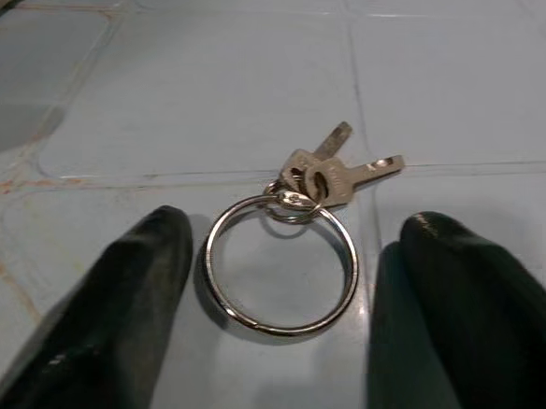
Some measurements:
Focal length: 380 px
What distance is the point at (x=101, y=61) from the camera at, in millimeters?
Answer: 152 mm
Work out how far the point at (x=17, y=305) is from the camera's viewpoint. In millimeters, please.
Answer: 90 mm
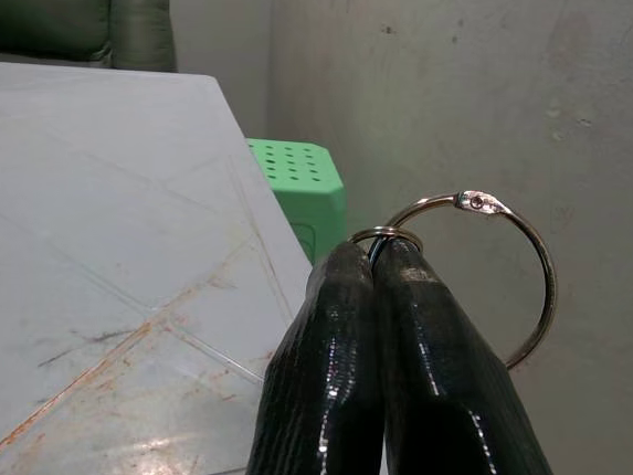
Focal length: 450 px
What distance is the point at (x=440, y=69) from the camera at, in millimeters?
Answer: 663 mm
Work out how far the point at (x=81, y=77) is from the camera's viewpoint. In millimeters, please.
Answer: 810 mm
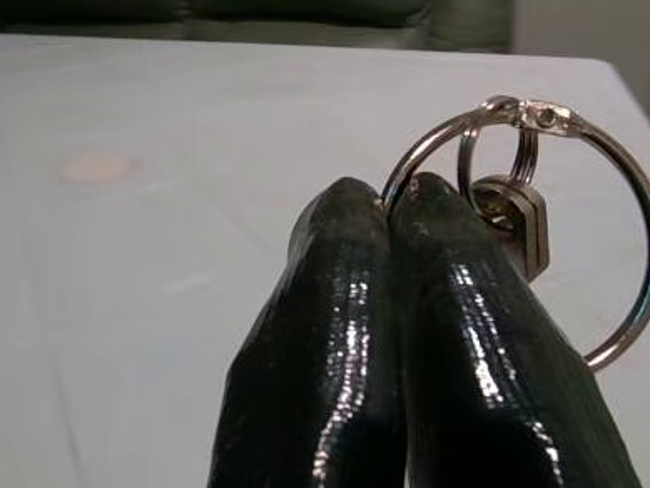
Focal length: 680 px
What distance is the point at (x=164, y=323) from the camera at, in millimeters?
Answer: 302 mm
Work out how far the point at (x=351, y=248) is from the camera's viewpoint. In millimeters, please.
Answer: 77 mm
